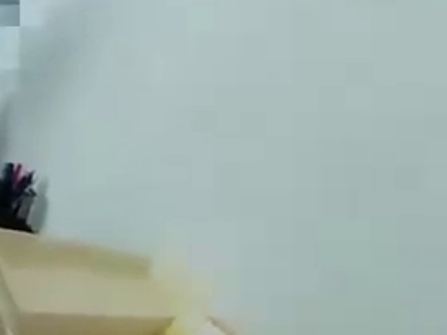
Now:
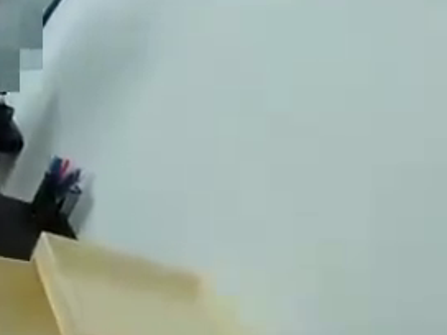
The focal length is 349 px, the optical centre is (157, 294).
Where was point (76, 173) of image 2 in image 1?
[29, 176]
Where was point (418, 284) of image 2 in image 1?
[364, 231]
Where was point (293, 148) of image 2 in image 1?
[228, 120]
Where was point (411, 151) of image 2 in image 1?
[343, 104]
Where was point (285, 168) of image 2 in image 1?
[221, 140]
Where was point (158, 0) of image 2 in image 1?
[97, 0]
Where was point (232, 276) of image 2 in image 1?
[182, 252]
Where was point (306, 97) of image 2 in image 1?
[237, 70]
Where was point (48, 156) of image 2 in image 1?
[2, 164]
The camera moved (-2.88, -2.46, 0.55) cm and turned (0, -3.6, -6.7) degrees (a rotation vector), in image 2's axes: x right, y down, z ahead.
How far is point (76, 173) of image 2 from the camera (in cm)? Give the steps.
Same point in image 1: (29, 176)
Lens distortion: too large to triangulate
Depth by eye ≈ 68.5 cm
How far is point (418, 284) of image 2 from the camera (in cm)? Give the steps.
Same point in image 1: (364, 231)
Lens distortion: too large to triangulate
Depth by eye ≈ 24.9 cm
